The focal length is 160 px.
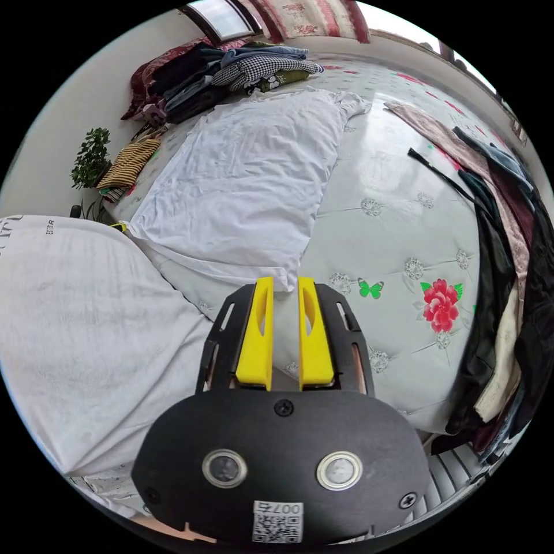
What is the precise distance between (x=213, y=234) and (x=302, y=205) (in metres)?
0.163

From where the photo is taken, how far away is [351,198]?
0.221 m

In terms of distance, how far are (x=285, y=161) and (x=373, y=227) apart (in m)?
0.202

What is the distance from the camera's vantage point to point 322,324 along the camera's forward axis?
8.0cm

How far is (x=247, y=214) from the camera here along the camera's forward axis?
25.9cm

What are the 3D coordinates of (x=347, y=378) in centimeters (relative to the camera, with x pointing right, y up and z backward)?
(2.8, -3.9, -5.5)

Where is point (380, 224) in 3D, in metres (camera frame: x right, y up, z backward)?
(0.153, 0.086, -0.204)

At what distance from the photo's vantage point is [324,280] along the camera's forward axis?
0.701 feet

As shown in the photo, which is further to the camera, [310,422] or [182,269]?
[182,269]

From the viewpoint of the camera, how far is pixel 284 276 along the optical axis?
223 mm

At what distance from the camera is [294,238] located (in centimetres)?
23.3

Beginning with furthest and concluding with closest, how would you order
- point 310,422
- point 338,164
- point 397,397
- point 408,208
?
point 338,164
point 408,208
point 397,397
point 310,422

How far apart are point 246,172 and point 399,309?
359 millimetres

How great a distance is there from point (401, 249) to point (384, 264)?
0.130 feet

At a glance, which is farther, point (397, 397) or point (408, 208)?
point (408, 208)

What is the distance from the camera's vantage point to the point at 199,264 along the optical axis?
26.5 centimetres

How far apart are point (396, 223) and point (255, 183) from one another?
9.82 inches

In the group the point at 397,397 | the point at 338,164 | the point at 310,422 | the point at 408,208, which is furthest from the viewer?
the point at 338,164

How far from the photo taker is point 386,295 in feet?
0.620

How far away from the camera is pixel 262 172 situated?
26.8 cm

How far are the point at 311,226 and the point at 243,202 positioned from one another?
132mm

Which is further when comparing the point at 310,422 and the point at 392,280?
the point at 392,280

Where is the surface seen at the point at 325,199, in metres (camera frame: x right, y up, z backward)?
(0.075, 0.130, -0.231)
